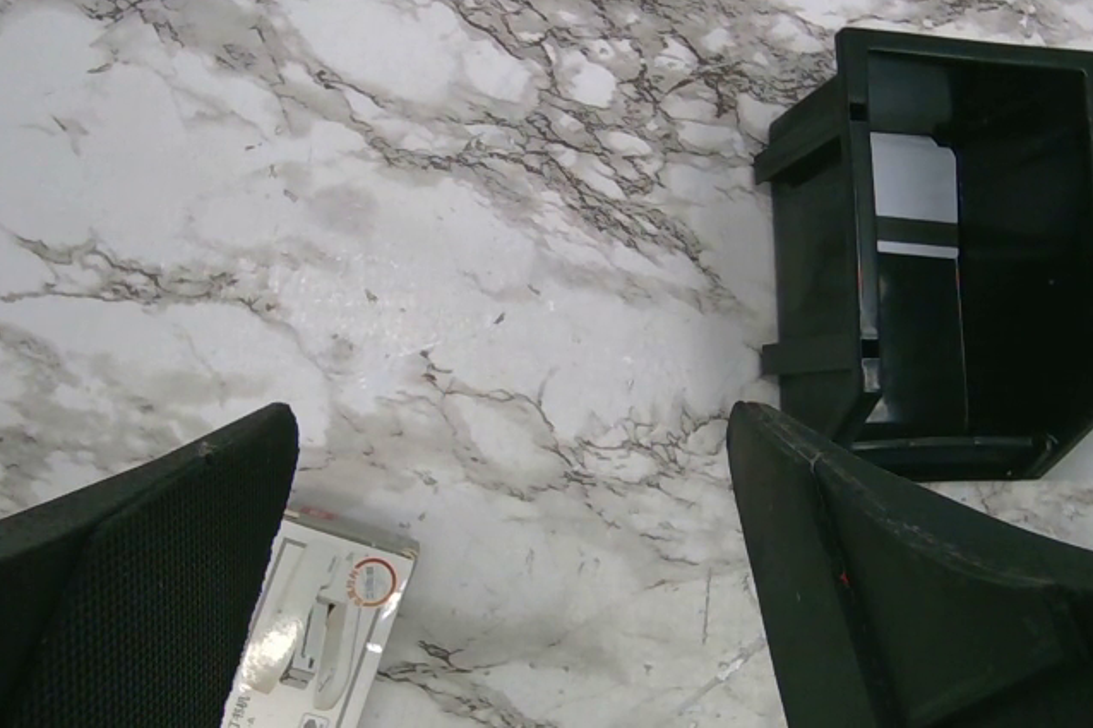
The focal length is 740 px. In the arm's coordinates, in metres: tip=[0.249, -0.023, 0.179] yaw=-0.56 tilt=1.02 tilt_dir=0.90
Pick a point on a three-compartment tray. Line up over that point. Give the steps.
Three-compartment tray: at (818, 249)
Going straight down, the gripper lands at: (452, 422)
Gap right in the picture ≈ 0.143 m
Gap up in the picture ≈ 0.070 m
Picture right, in the arm's axes = (cos(yaw), sin(yaw)) = (cos(-0.56), sin(-0.56)) = (0.847, -0.531)
Picture up, in the arm's axes = (-sin(yaw), cos(yaw)) = (0.531, 0.847)
Move = gap right * picture right + gap up * picture up = 0.143 * (0.847, -0.531) + 0.070 * (0.531, 0.847) = (0.158, -0.017) m
Target = tip + move = (0.249, -0.023) + (0.158, -0.017) = (0.407, -0.040) m
Distance to move = sqrt(0.158^2 + (-0.017)^2) = 0.159 m
Lined up before moving (within 0.02 m)? 0.159 >= 0.02, so no
